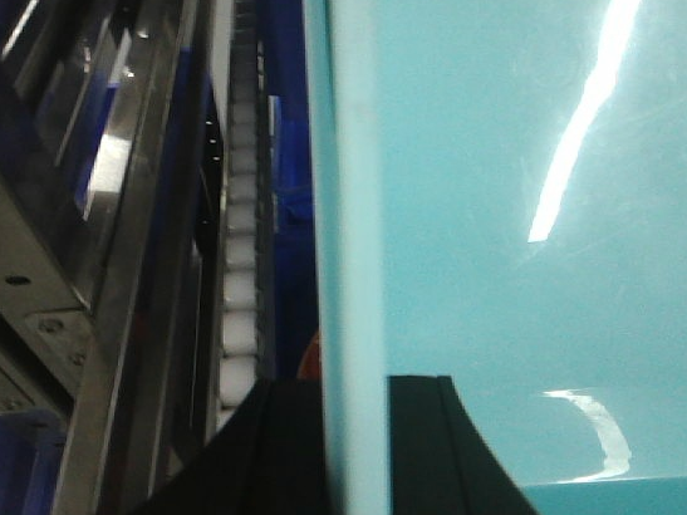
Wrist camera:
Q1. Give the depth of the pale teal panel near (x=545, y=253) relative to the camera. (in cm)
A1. 20.8cm

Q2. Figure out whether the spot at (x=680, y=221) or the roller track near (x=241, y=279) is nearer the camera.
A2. the spot at (x=680, y=221)

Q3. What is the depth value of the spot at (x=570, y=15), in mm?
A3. 182mm

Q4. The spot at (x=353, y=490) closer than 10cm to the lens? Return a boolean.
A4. true

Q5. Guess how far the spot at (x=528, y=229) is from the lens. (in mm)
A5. 207mm

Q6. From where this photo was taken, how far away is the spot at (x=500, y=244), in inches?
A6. 8.2in

